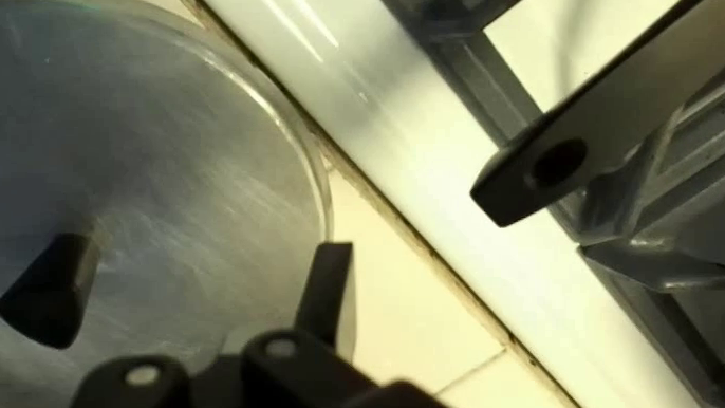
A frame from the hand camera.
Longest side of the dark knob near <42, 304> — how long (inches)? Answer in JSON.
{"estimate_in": 1.2}

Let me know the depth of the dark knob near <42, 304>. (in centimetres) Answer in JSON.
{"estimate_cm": 20.8}

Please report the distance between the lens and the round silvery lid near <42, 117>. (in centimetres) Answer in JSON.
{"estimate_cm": 21.7}

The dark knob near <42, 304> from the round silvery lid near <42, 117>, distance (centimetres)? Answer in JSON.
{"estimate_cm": 5.2}

